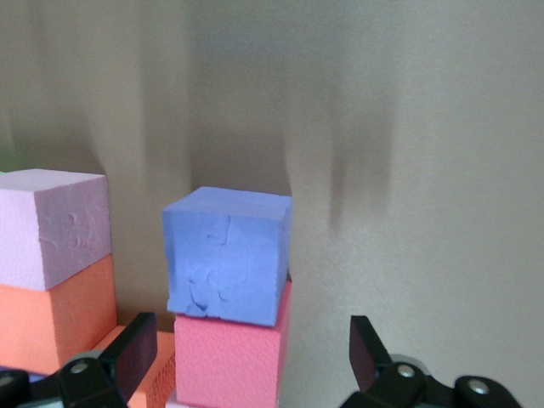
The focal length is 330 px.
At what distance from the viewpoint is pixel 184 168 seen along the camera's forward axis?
22.2 centimetres

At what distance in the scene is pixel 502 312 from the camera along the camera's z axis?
21.2cm

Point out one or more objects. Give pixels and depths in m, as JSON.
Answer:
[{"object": "purple block", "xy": [226, 255], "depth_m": 0.163}]

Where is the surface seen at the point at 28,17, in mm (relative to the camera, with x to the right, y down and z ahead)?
(-160, -123, 213)

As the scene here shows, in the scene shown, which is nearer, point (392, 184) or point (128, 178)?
point (392, 184)

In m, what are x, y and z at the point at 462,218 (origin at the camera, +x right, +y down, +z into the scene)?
(0.116, 0.006, 0.202)

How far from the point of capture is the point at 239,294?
166 millimetres

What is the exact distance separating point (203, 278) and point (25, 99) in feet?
0.61

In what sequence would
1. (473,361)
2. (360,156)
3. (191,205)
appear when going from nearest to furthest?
1. (191,205)
2. (360,156)
3. (473,361)

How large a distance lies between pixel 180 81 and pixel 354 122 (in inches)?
4.42

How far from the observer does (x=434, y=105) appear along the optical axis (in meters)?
0.19

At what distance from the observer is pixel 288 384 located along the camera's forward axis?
250mm

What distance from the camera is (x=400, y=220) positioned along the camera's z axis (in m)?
0.21

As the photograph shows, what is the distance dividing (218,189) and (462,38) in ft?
0.54

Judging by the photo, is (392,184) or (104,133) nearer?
(392,184)

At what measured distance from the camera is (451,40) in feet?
0.59

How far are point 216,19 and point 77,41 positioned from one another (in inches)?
3.70

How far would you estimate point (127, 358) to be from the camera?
0.12 m
